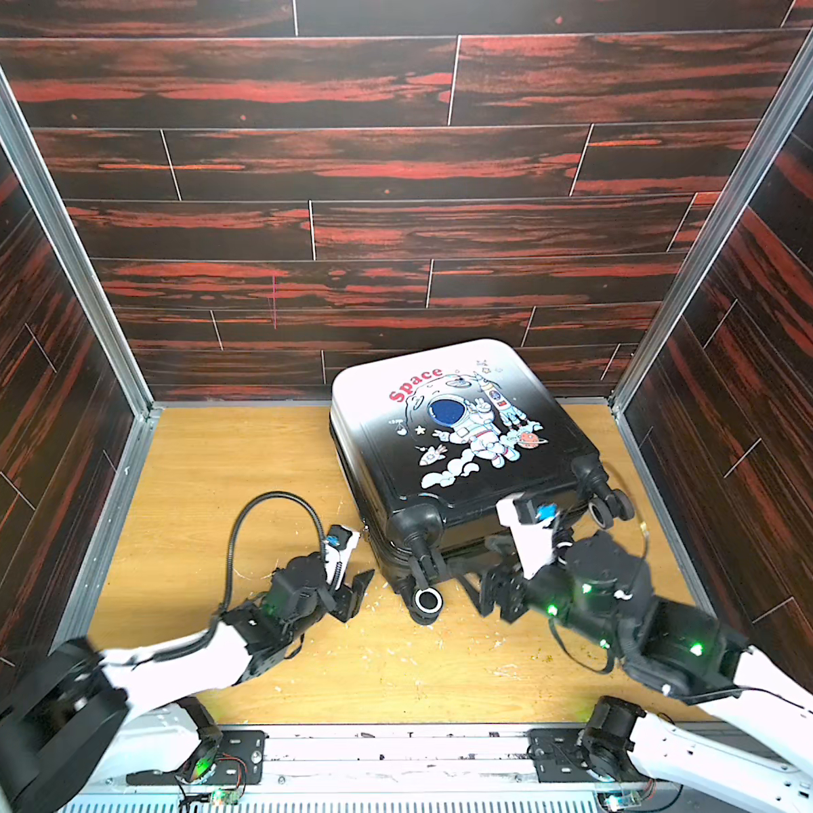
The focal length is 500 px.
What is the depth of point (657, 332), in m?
1.071
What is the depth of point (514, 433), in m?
0.862
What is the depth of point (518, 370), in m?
0.967
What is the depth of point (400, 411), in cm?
90.1
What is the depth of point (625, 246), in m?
0.948
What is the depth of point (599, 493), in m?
0.803
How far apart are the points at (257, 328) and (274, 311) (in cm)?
5.5
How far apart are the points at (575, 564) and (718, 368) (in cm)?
68.2
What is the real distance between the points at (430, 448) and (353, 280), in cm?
38.4
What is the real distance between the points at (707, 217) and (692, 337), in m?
0.217
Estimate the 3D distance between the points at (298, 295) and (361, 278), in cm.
13.4
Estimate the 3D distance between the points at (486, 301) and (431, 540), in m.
0.542
